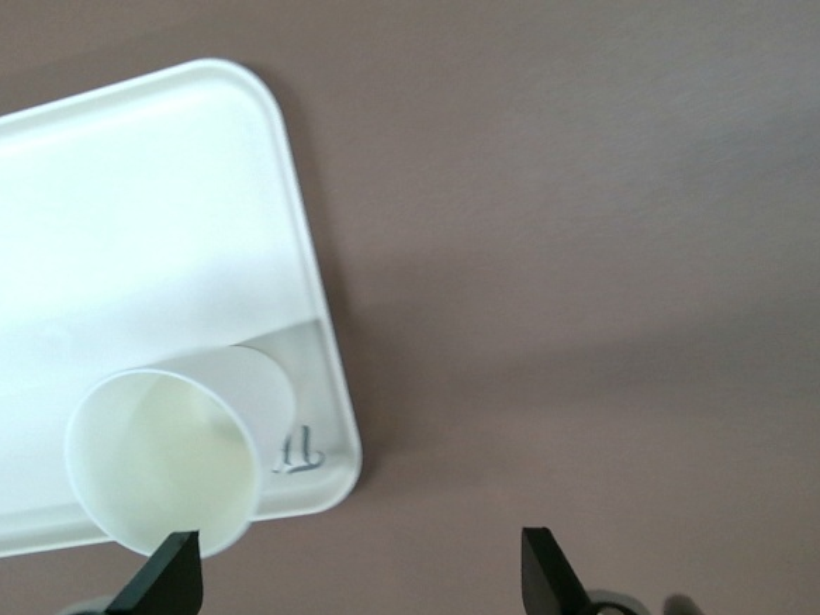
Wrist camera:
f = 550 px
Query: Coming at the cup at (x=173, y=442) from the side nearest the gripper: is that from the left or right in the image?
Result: right
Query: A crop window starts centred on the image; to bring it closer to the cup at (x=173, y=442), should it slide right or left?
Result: left
